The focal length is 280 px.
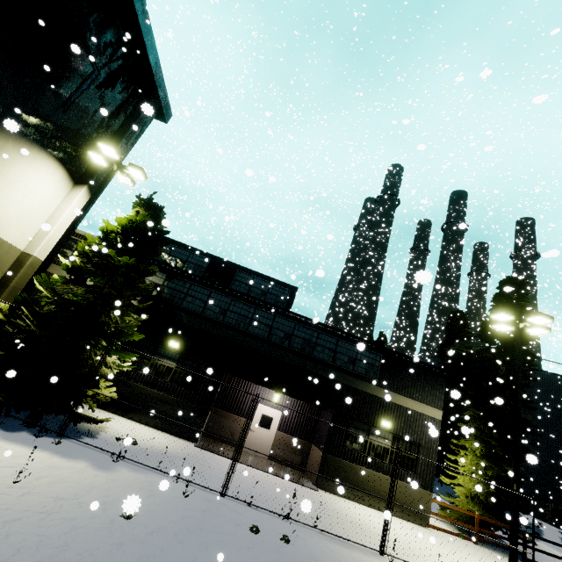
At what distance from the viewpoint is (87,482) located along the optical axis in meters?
6.74

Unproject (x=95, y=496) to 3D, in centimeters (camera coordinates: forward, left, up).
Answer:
(630, 416, -483)

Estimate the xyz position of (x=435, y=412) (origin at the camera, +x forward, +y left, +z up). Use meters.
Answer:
(15.58, -8.59, -7.28)

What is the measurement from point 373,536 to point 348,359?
7.54 metres

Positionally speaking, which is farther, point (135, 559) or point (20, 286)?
point (20, 286)

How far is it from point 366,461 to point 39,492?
13466mm

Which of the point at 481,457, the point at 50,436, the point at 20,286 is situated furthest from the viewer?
the point at 481,457

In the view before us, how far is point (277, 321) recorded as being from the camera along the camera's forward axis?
16.0 metres

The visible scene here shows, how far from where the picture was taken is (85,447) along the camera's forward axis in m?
8.59

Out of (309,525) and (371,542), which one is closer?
(309,525)

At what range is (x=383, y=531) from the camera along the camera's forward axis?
9.00 meters

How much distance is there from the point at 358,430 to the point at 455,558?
218 inches

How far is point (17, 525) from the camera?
15.4 feet

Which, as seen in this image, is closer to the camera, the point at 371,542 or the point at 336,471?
the point at 371,542

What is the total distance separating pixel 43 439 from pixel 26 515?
392 cm

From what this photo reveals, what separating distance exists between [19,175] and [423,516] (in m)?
23.0

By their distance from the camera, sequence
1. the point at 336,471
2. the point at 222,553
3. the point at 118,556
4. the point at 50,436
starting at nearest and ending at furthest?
1. the point at 118,556
2. the point at 222,553
3. the point at 50,436
4. the point at 336,471

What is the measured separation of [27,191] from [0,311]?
4818 mm

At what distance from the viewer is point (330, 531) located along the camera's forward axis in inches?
360

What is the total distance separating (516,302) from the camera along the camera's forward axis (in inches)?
942

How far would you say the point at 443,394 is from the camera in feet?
52.4

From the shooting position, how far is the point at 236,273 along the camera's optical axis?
1964cm

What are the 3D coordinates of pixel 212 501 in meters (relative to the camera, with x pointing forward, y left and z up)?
(8.12, 1.99, -6.39)
